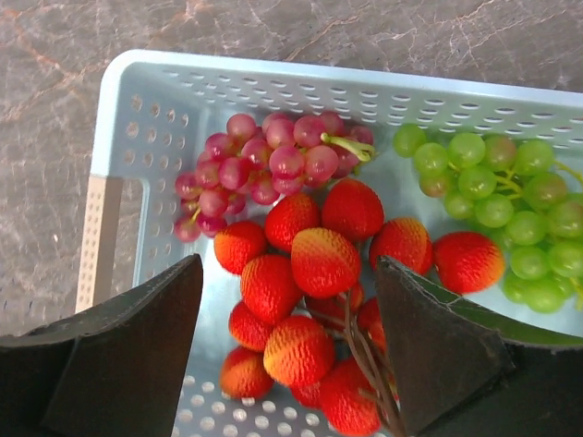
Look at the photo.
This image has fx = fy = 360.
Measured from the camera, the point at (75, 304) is 29.7 centimeters away.
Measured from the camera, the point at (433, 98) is 15.8 centimeters away.
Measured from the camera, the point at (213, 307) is 26.6 centimeters away.
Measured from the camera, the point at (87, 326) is 7.7 centimeters away.
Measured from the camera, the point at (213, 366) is 27.1 centimeters away.
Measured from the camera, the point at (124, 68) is 17.9 centimeters away.
